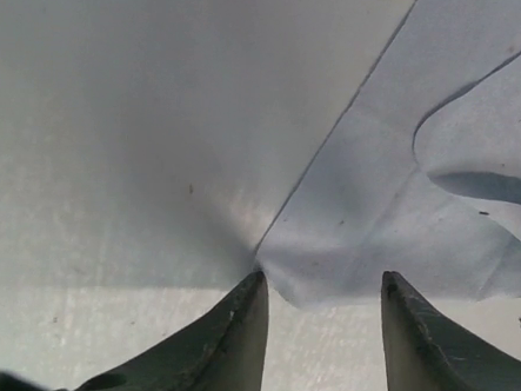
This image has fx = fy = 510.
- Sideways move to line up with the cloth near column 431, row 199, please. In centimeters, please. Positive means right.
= 3.3
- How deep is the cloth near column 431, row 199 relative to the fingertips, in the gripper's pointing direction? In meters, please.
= 0.024
